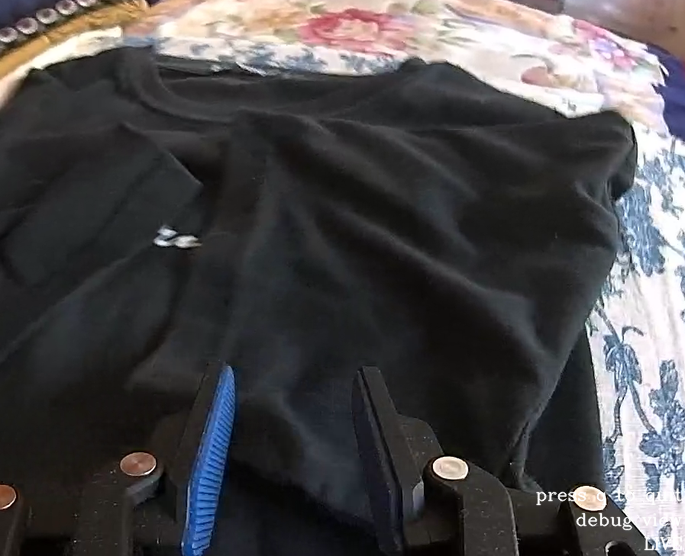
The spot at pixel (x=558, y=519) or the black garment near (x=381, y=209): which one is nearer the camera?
the spot at pixel (x=558, y=519)
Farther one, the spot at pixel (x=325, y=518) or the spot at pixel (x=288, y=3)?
the spot at pixel (x=288, y=3)
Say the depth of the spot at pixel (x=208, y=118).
9 in
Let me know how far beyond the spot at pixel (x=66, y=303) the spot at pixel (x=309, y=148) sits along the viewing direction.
2 in
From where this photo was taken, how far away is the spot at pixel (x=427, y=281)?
7 in
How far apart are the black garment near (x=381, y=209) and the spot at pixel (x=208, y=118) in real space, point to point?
5 in
